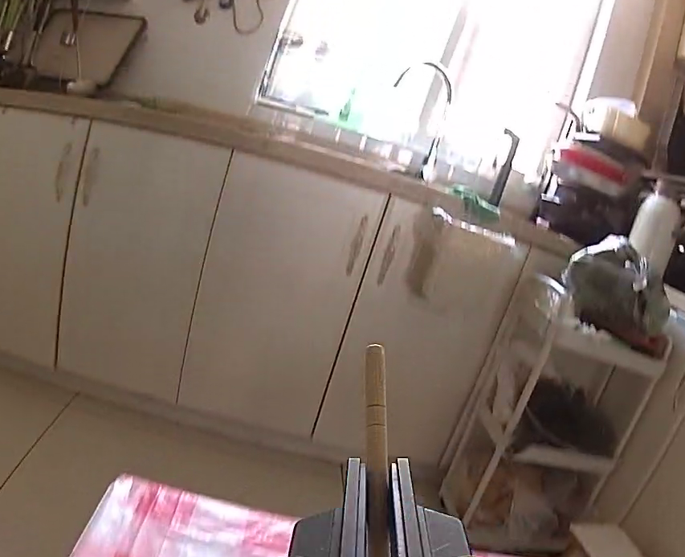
[request] From where this photo was taken, how far away is the point at 375,406? Give it in millimeters.
[reply] 137 millimeters.
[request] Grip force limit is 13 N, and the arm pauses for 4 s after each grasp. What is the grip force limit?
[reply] 13 N
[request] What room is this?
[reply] A kitchen
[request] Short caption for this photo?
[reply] Gripper holding a stick in a kitchen
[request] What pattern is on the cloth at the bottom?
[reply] Pink and white checks
[request] Need depth of pixel 558,336 from the camera. Give it in millimeters.
[reply] 943 millimeters.
